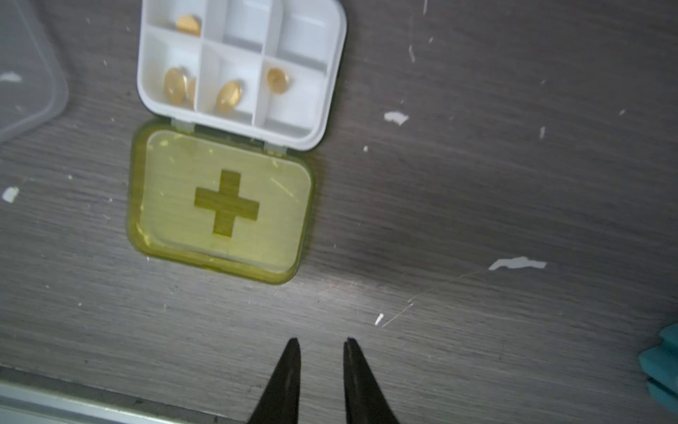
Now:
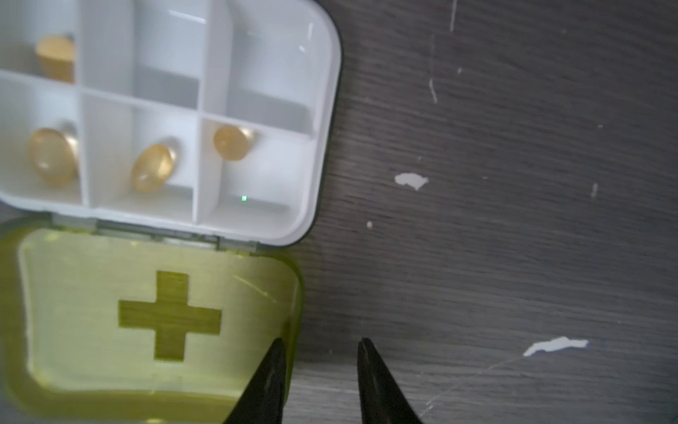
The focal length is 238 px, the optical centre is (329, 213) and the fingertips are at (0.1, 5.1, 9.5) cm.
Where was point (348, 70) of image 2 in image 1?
[352, 39]
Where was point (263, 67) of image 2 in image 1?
[298, 37]
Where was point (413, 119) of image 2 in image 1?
[398, 73]
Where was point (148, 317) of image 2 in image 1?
[213, 204]
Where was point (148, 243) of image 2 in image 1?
[219, 149]
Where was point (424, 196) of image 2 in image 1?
[406, 130]
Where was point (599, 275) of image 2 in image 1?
[551, 205]
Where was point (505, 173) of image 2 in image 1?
[468, 115]
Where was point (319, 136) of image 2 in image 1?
[330, 76]
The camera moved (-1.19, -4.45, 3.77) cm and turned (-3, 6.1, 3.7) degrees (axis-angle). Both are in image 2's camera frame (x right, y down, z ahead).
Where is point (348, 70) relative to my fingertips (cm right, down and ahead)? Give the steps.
In image 1: (352, 39)
Lens distortion: small, but non-square pixels can throw off triangulation
Depth ≈ 7.8 cm
Right of the camera ≈ 0.6 cm
Down from the camera ≈ -4.4 cm
Offset = (right, down, depth) - fingertips = (0.6, -4.4, 7.8) - (0.1, 5.1, 9.5) = (0.5, -9.5, -1.7) cm
If I closed now, would that point be between the fingertips? no
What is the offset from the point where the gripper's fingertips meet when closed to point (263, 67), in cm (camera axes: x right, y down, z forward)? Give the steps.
In image 1: (298, 37)
Lens distortion: small, but non-square pixels can throw off triangulation
Depth ≈ 7.6 cm
Right of the camera ≈ -2.1 cm
Down from the camera ≈ -4.4 cm
Offset = (right, down, depth) - fingertips = (-2.1, -4.4, 7.6) - (0.1, 5.1, 9.5) = (-2.2, -9.5, -1.9) cm
If I closed now, would that point be between the fingertips? no
